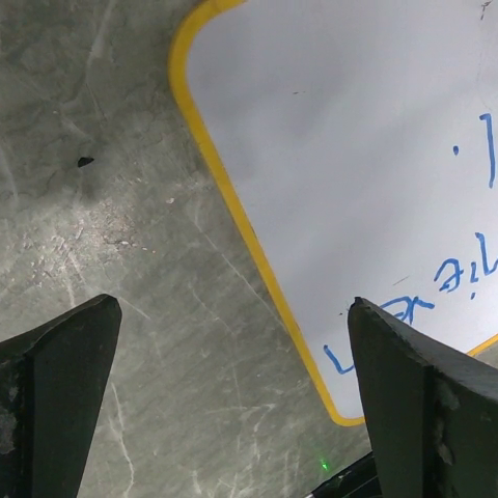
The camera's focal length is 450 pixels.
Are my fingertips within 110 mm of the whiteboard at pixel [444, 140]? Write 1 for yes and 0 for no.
0
